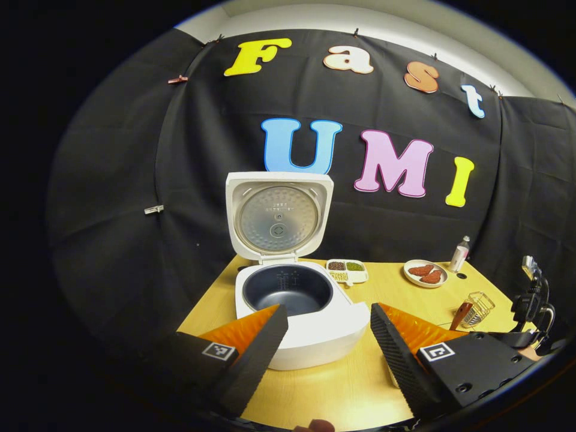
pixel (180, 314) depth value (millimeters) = 826
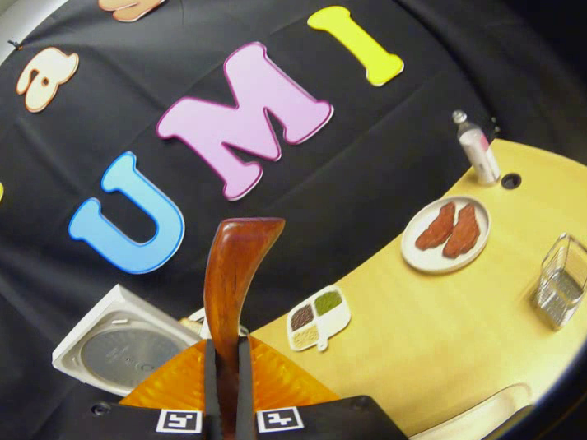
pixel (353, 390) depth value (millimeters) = 350
